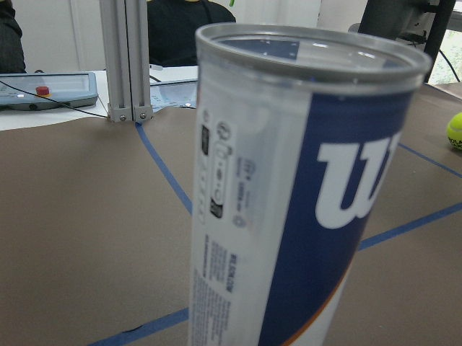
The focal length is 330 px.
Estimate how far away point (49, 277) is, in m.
0.28
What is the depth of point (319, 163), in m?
0.09
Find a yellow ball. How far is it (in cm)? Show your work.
Position in the image: (455, 126)
Opposite edges: (454, 116), (454, 147)
Span in pixels = 147 - 116 = 31 px
Physical span: about 5.2 cm
Distance = focal length * physical span / span in pixels = 330 * 5.2 / 31 = 55.4 cm
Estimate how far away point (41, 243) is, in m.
0.31
